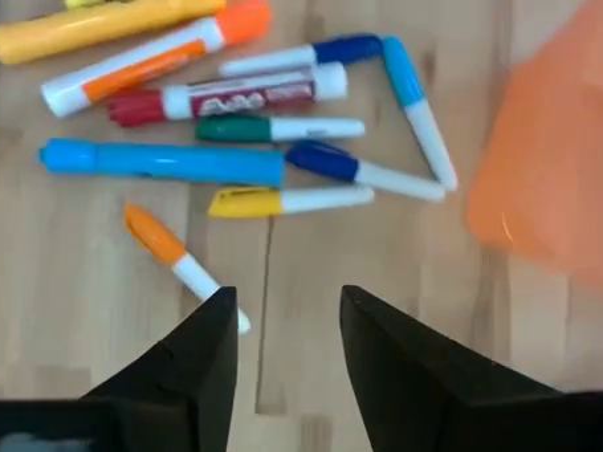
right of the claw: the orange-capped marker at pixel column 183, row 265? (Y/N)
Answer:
N.
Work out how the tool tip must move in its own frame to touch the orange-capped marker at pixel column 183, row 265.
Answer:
Left by 4.8 cm; down by 3.5 cm; forward by 10.4 cm.
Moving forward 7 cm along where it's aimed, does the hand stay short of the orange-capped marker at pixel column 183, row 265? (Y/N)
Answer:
Y.
